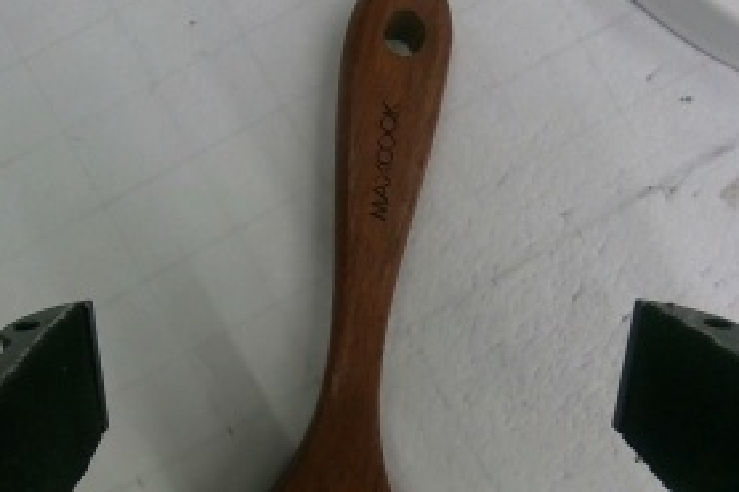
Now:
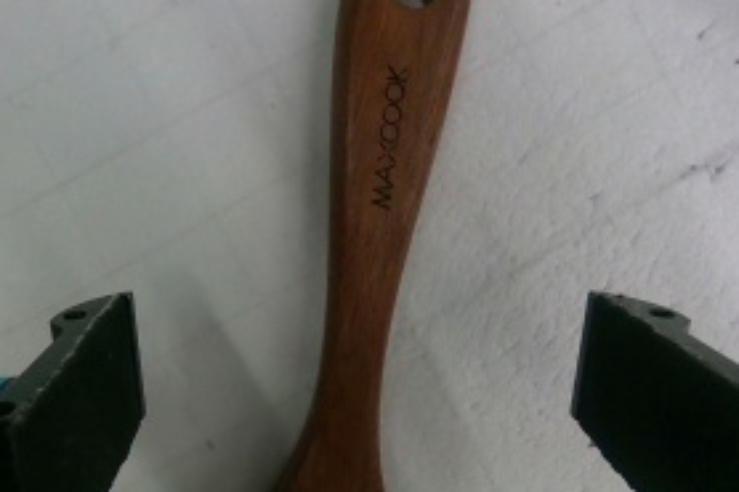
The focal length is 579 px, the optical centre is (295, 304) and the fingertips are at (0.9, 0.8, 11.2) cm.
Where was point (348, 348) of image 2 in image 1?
[351, 339]
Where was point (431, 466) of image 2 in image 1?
[427, 451]
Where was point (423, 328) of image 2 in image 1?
[418, 327]
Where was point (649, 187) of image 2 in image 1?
[612, 205]
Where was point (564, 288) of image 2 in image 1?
[541, 293]
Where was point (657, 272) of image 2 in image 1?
[623, 278]
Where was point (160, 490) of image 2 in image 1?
[185, 473]
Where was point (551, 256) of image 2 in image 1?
[528, 265]
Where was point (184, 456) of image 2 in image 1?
[207, 441]
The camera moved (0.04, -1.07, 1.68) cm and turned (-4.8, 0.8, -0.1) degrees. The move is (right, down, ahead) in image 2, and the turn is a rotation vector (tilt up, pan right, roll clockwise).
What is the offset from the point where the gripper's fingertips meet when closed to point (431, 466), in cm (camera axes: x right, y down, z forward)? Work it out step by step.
Same point in image 1: (427, 451)
Lens distortion: small
With the camera's turn undone = (427, 451) rotated by (4.8, -0.8, 0.1) degrees = (416, 400)
Shift in y = 400 - 466 = -66 px
Pixels from centre = 400 - 304 = 96 px
Depth = (focal length * move down - pixels from centre * move ahead) / shift = (579 * (-1.07) - 96 * 1.68) / (-66) = (-619.53 - 161.28) / (-66) = -780.81 / (-66) = 11.8 cm
Right of the camera = (x - centre x) * depth / focal length = (431 - 295) * 11.8 / 579 = 2.8 cm
Down from the camera = (y - centre y) * depth / focal length = (466 - 304) * 11.8 / 579 = 3.3 cm
From the fingertips = (right, down, depth) - fingertips = (2.8, 3.3, 11.8) - (0.9, 0.8, 11.2) = (1.9, 2.5, 0.6) cm
Would the fingertips close on that exact spot? no
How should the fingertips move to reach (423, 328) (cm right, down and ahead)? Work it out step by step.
Same point in image 1: (418, 327)
Lens distortion: small
With the camera's turn undone = (418, 327) rotated by (4.8, -0.8, 0.1) degrees = (410, 279)
Shift in y = 279 - 328 = -49 px
Pixels from centre = 279 - 304 = -25 px
Depth = (focal length * move down - pixels from centre * move ahead) / shift = (579 * (-1.07) - (-25) * 1.68) / (-49) = (-619.53 - (-42)) / (-49) = -577.53 / (-49) = 11.8 cm
Right of the camera = (x - centre x) * depth / focal length = (423 - 295) * 11.8 / 579 = 2.6 cm
Down from the camera = (y - centre y) * depth / focal length = (328 - 304) * 11.8 / 579 = 0.5 cm
From the fingertips = (right, down, depth) - fingertips = (2.6, 0.5, 11.8) - (0.9, 0.8, 11.2) = (1.7, -0.3, 0.6) cm
Would the fingertips close on that exact spot? maybe
